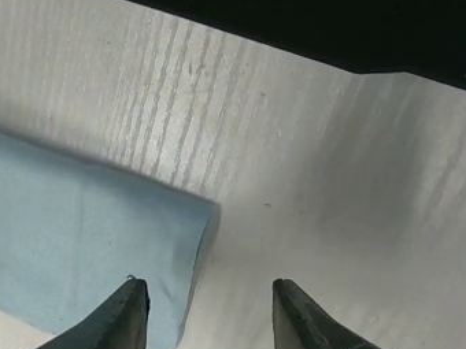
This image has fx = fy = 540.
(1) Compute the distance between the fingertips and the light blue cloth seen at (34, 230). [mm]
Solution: 70 mm.
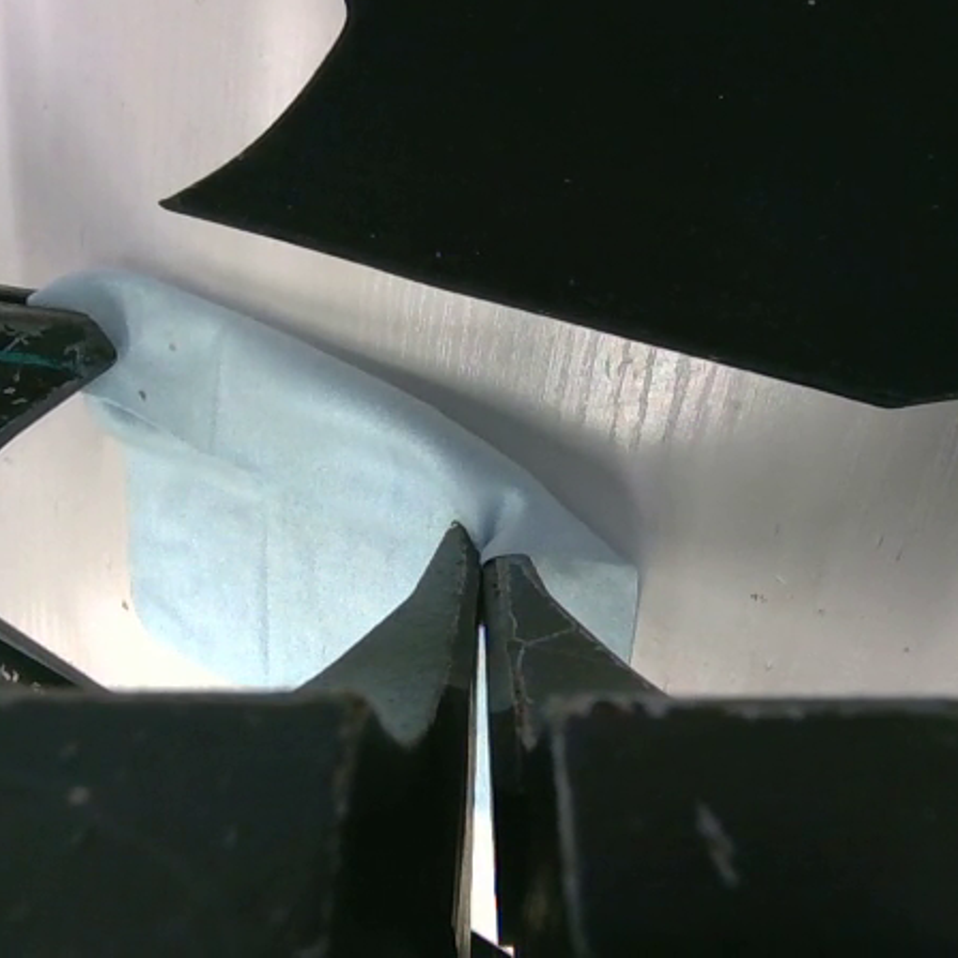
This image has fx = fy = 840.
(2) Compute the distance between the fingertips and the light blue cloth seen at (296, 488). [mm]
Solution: 52 mm.
